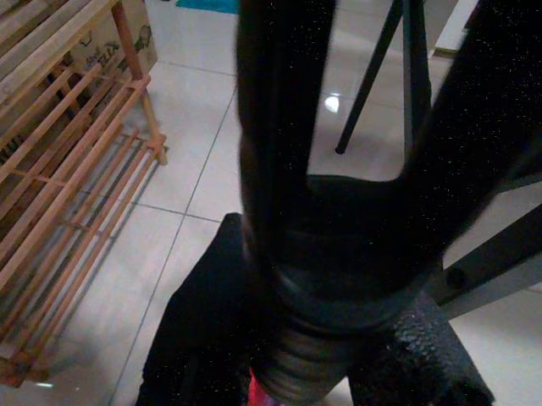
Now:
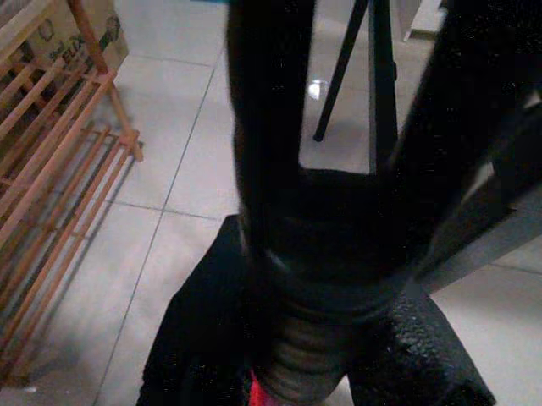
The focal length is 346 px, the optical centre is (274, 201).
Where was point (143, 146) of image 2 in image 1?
[168, 151]
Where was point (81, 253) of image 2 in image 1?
[104, 252]
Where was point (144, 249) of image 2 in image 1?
[165, 251]
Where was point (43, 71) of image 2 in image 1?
[81, 75]
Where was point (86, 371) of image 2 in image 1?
[104, 369]
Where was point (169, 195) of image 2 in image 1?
[191, 200]
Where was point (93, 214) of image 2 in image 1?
[117, 214]
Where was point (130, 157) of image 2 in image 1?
[155, 161]
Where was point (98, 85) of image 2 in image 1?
[133, 90]
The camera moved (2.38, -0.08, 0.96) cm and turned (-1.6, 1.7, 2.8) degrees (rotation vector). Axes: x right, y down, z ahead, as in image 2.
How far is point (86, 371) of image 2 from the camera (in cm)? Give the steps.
In image 1: (104, 369)
Lens distortion: small
Corrected for the turn = (104, 369) rotated by (1.6, -1.7, -2.8) degrees = (102, 368)
Shift in x = 102 - 86 = 16 px
Pixels from centre = 102 - 274 = -172 px
Depth = (focal length * move right - pixels from centre * move ahead) / shift = (346 * 2.38 - (-172) * 0.96) / 16 = (823.48 - (-165.12)) / 16 = 988.6 / 16 = 61.8 cm
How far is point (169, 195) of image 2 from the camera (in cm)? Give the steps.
In image 1: (191, 200)
Lens distortion: small
Corrected for the turn = (191, 200) rotated by (1.6, -1.7, -2.8) degrees = (180, 195)
Shift in x = 180 - 169 = 11 px
Pixels from centre = 180 - 274 = -94 px
Depth = (focal length * move right - pixels from centre * move ahead) / shift = (346 * 2.38 - (-94) * 0.96) / 11 = (823.48 - (-90.24)) / 11 = 913.72 / 11 = 83.1 cm
